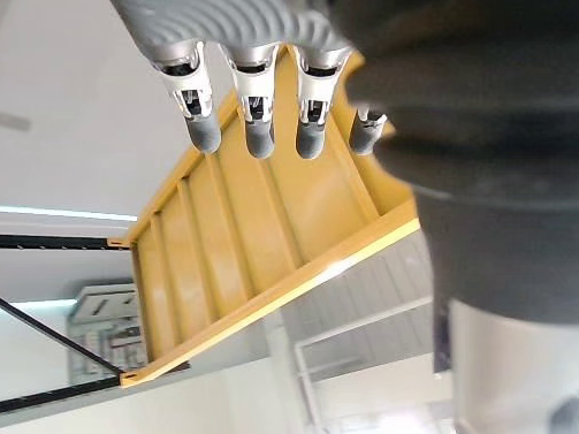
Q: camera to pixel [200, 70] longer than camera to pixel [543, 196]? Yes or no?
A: yes
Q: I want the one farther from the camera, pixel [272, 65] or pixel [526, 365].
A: pixel [272, 65]
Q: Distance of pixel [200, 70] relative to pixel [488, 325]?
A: 11.5 cm
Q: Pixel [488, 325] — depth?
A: 5.3 cm
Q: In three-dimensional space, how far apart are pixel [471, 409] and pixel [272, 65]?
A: 12.2 cm
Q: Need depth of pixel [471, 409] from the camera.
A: 6.1 cm
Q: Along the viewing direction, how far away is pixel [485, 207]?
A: 4.9 cm
